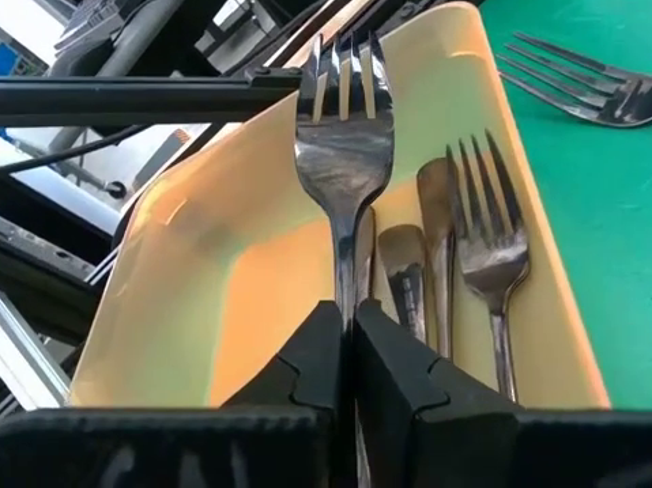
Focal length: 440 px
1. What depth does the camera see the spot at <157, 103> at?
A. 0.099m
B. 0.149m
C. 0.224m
C. 0.224m
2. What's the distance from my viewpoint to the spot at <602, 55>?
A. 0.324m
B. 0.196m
B. 0.196m
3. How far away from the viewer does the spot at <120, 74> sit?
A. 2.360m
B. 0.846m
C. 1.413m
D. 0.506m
D. 0.506m
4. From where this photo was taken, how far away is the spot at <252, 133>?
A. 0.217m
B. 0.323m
A. 0.217m
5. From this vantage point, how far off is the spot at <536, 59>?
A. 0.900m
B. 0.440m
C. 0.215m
C. 0.215m
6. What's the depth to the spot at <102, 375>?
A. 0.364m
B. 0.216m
B. 0.216m
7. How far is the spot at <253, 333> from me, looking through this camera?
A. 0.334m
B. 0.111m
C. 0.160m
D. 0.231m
D. 0.231m
